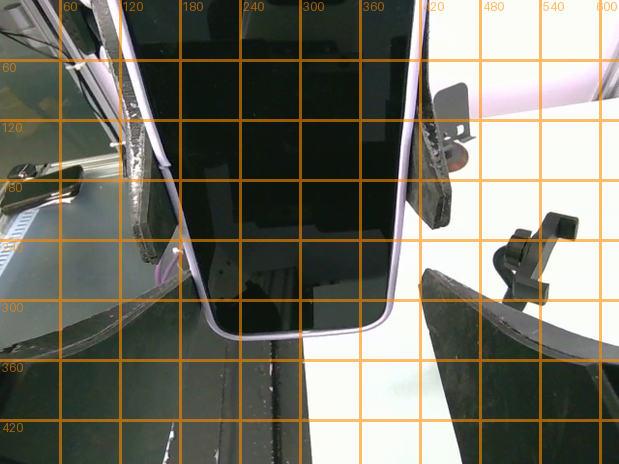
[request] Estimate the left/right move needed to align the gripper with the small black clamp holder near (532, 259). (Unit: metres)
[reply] right by 0.167
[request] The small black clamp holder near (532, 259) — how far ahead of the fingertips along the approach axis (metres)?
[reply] 0.083
